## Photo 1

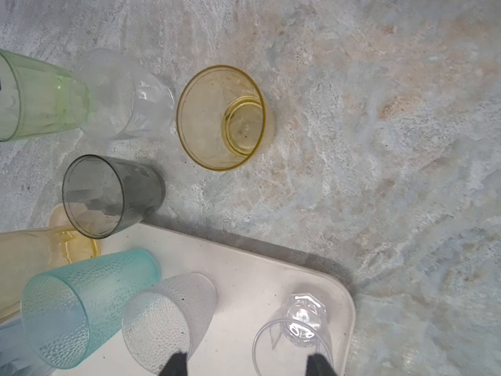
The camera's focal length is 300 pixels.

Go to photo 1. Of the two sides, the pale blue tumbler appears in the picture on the left.
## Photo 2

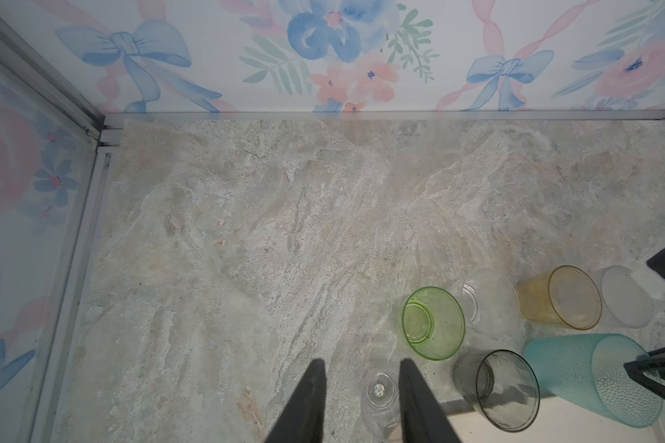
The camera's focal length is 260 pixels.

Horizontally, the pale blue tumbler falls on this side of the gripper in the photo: right
